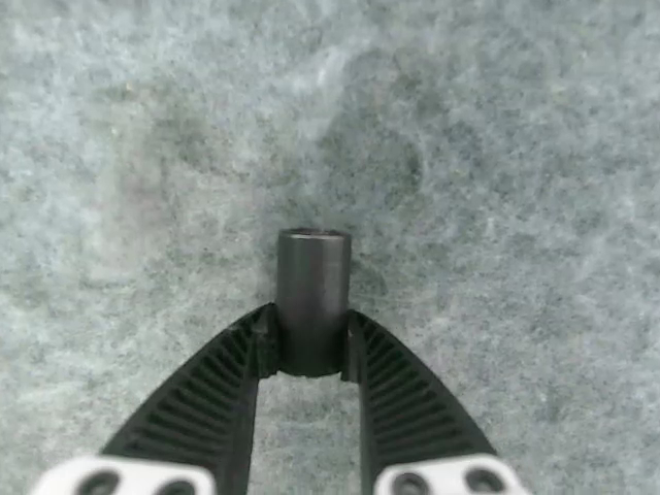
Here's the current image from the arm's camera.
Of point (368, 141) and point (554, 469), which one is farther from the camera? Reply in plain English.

Point (554, 469) is further.

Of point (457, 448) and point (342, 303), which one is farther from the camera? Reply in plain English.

Point (342, 303) is further.

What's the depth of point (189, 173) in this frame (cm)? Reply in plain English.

I'd say 12.4 cm.

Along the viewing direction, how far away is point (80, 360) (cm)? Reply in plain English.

Somewhere near 13.6 cm.

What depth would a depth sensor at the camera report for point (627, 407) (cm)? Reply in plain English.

Approximately 13.7 cm.

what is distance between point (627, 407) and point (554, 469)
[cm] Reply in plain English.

They're about 2.9 cm apart.

